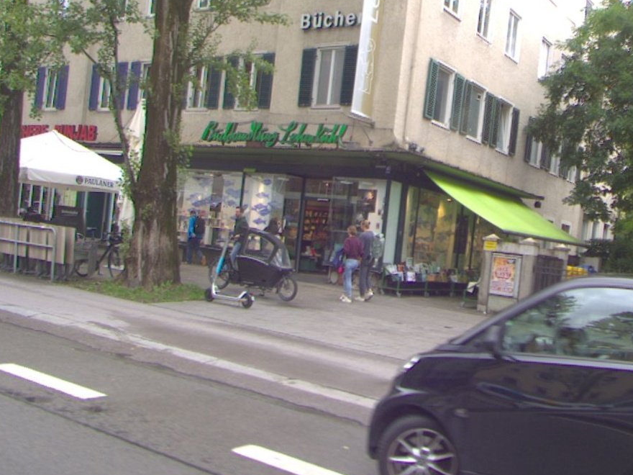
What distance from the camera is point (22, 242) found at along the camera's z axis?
608 inches

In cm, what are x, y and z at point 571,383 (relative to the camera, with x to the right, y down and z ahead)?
(139, 77, 372)

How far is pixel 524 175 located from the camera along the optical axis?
83.7 feet

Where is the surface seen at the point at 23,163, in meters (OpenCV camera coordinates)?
(-7.34, -1.81, 19.25)

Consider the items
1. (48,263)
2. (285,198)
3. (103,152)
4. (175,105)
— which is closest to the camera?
(175,105)

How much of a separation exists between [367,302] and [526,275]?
3.77 meters

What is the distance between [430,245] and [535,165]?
7597 millimetres

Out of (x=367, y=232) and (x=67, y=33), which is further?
(x=367, y=232)

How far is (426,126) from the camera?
785 inches

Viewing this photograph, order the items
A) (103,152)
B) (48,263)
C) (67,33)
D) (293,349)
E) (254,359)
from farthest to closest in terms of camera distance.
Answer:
(103,152)
(48,263)
(67,33)
(293,349)
(254,359)

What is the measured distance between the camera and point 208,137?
23.3 metres

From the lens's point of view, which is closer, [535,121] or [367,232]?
[367,232]

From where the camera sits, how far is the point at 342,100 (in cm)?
1985

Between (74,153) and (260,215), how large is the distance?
5.31m

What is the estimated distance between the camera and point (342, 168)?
63.1 feet

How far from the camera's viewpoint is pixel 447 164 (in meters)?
18.7

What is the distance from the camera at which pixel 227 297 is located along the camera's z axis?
44.1ft

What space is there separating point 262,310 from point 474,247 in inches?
455

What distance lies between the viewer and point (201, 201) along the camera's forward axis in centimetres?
2357

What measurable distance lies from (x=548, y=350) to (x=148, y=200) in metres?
11.0

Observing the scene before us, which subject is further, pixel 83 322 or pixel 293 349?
pixel 83 322

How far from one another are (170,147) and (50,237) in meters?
3.07

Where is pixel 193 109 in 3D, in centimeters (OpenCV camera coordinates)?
(-394, -405, 2419)
